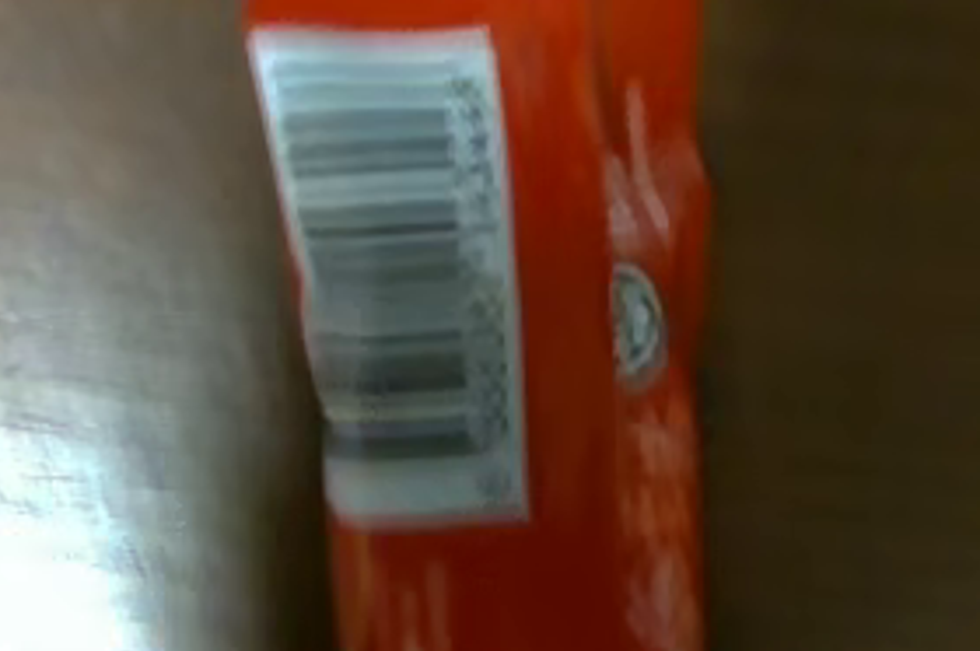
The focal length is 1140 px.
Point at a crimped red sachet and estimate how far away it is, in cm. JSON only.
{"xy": [474, 43], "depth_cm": 7.9}
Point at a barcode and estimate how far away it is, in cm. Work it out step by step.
Location: (386, 141)
Edges: (372, 35), (423, 522)
Size in pixels = sqrt((423 - 372)^2 + (522 - 35)^2) = 490 px
Actual size: about 3.5 cm
Depth = focal length * actual size / size in pixels = 1140 * 3.5 / 490 = 8.1 cm
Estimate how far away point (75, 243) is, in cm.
8.7
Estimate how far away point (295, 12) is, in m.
0.078
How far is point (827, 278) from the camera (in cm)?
9.1
